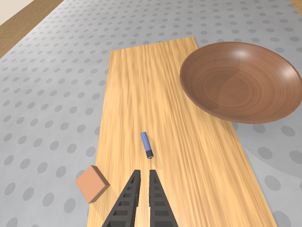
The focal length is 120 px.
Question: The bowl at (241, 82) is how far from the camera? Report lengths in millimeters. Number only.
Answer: 243

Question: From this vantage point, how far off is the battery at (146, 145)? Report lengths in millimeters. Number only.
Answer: 201

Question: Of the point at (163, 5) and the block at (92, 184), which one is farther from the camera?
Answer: point at (163, 5)

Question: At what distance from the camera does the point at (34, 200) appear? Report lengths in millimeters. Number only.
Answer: 196

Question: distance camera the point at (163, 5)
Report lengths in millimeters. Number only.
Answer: 461

